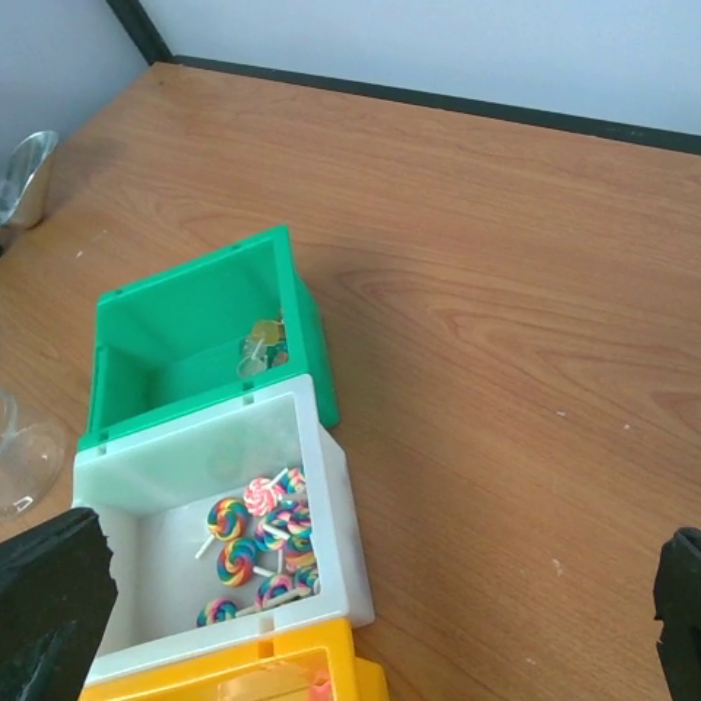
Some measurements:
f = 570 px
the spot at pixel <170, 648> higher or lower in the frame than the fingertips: lower
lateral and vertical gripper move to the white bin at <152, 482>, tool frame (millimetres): left 141, then down 146
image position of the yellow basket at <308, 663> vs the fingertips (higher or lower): lower
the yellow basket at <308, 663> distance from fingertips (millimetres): 175
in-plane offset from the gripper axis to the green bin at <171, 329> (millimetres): left 159, then down 94
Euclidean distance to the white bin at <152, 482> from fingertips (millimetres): 283
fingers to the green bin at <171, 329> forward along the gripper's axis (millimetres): 304
